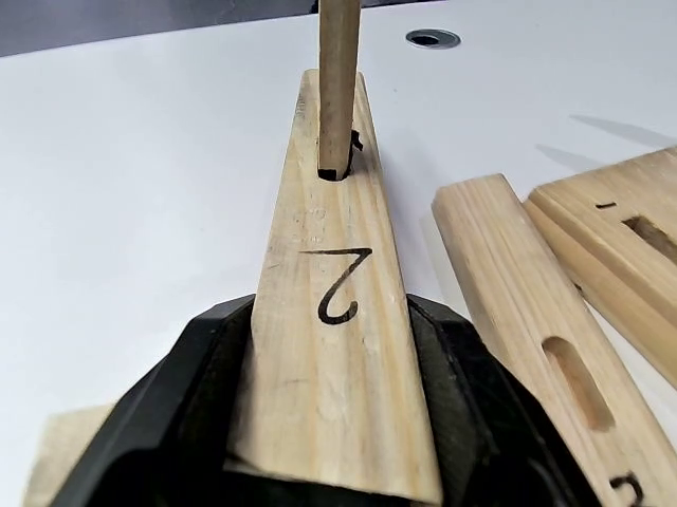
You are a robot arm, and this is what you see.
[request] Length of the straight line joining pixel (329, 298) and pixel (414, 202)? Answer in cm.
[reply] About 12.3 centimetres
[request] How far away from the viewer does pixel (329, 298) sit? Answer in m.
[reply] About 0.087 metres
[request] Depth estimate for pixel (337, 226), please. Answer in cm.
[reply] About 10.3 centimetres
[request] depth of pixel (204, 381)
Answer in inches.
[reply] About 2.4 inches
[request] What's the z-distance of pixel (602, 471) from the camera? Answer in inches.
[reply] About 3.4 inches
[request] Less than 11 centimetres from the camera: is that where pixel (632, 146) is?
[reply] No
